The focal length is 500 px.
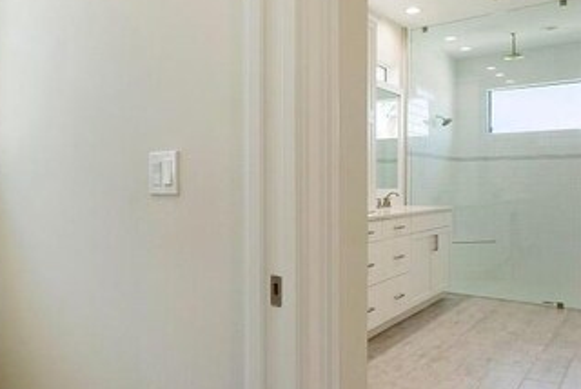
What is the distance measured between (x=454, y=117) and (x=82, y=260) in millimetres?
4129

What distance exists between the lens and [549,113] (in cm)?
440

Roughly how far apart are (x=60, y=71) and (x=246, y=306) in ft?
3.29

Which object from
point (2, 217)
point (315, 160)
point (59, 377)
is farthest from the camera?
point (2, 217)

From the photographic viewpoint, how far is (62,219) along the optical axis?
1.49 meters

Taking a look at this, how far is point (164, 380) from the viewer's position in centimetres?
116

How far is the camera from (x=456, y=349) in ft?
9.99

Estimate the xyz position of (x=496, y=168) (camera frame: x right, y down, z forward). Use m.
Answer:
(1.85, -0.21, 4.57)

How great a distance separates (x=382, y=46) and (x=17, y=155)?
3.28 meters

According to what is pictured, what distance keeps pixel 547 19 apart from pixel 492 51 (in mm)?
520

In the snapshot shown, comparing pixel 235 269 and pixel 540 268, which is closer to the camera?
pixel 235 269

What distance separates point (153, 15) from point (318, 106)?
0.57m

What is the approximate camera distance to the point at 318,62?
2.92 feet

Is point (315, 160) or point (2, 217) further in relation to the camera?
point (2, 217)

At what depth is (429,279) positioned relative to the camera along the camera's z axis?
3992 millimetres

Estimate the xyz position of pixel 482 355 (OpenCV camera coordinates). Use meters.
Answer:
(1.16, 0.98, 2.94)

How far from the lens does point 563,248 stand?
14.0 feet

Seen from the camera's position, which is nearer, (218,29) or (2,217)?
(218,29)

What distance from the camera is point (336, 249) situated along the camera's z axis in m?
0.90

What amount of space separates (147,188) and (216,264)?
0.98 feet

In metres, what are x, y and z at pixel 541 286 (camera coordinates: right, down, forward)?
(2.18, 0.81, 4.30)

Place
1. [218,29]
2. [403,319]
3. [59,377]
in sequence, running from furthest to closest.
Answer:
[403,319]
[59,377]
[218,29]

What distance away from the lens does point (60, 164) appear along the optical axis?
4.94 feet
